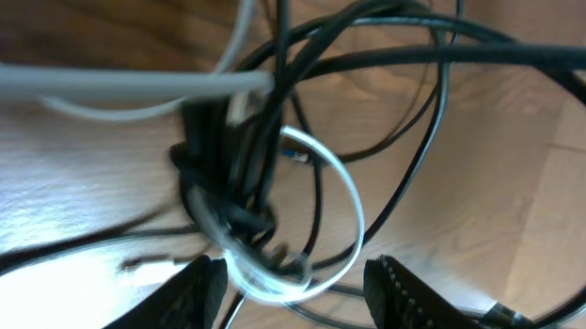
Please compare pixel column 242, row 195 and pixel column 310, row 217 and say which is nearer to the camera. Pixel column 242, row 195
what is distance of pixel column 239, row 258 to the camera 10.7 cm
How far off is pixel column 242, row 195 from pixel column 239, row 258? 2.4 cm
the camera and pixel column 452, row 120 more than 10 cm apart? Reply YES or NO. YES
Which is nearer in depth, pixel column 95, row 303 or pixel column 527, row 242? Pixel column 95, row 303
the depth at pixel column 24, row 188? 12.2 cm
how far apart pixel column 452, row 120 and pixel column 24, row 188 35.9 cm
how far pixel column 527, row 242 from pixel column 310, row 217 72.9 cm
